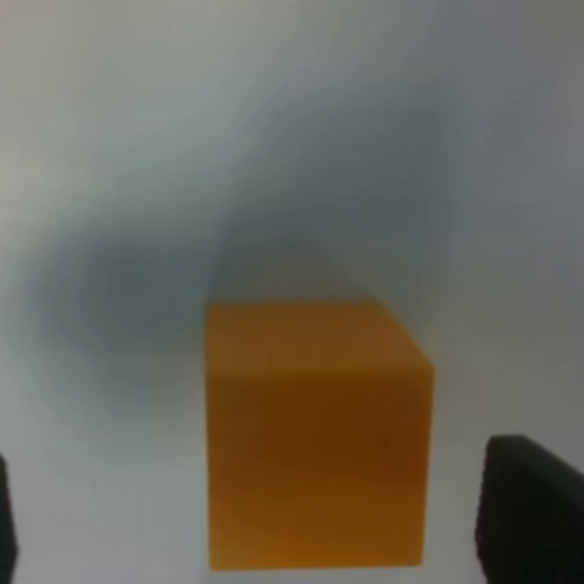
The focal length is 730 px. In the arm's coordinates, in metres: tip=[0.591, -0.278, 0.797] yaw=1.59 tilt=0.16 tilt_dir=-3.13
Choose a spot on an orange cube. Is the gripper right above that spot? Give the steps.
Orange cube: at (315, 431)
Spot straight below the gripper: (235, 456)
Offset right in the image ≈ 0.014 m
Offset up in the image ≈ 0.005 m
Image right, in the arm's axes = (cos(yaw), sin(yaw)) = (cos(1.59), sin(1.59)) = (-0.019, 1.000)
Image up, in the arm's axes = (-sin(yaw), cos(yaw)) = (-1.000, -0.019)
Move = offset right × image right + offset up × image up = 0.014 × (-0.019, 1.000) + 0.005 × (-1.000, -0.019) = (-0.005, 0.014) m
New position = tip + move = (0.591, -0.278) + (-0.005, 0.014) = (0.586, -0.264) m
Length of the move = √((-0.005)² + 0.014²) = 0.015 m
Lined up (within 0.02 m)? 0.015 < 0.02, so yes
